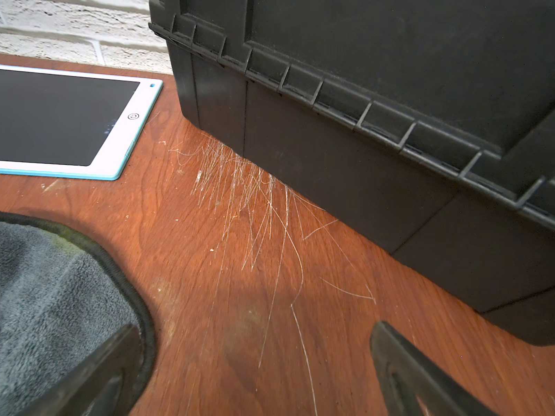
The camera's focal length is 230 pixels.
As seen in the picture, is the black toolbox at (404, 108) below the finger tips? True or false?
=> false
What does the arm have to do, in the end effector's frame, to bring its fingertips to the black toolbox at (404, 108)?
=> right 7.7 cm / up 7.5 cm / forward 7.3 cm
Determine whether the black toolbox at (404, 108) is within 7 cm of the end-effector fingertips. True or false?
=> false
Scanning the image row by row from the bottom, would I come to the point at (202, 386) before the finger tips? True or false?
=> true
